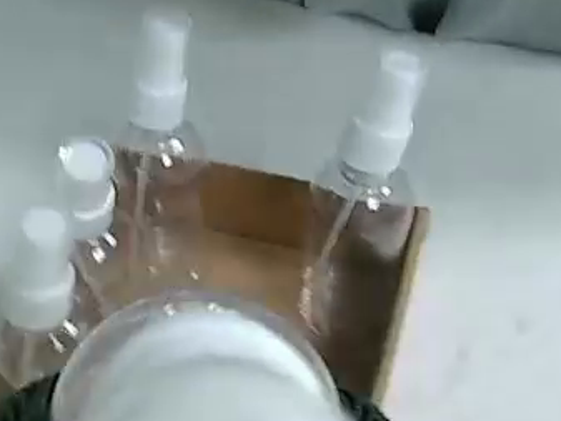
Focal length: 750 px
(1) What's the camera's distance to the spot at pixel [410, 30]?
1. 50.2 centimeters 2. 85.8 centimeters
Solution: 1
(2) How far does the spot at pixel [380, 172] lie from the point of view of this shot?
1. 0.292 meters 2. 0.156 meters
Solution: 1
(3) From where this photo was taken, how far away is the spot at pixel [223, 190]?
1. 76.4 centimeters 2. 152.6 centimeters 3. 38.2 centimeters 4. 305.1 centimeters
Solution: 3
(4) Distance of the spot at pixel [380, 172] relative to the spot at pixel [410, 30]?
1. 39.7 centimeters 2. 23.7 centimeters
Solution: 2
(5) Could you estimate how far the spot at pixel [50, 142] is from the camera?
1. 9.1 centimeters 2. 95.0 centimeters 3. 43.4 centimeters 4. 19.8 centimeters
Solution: 3
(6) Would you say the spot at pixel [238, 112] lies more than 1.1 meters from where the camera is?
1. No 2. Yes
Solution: 1
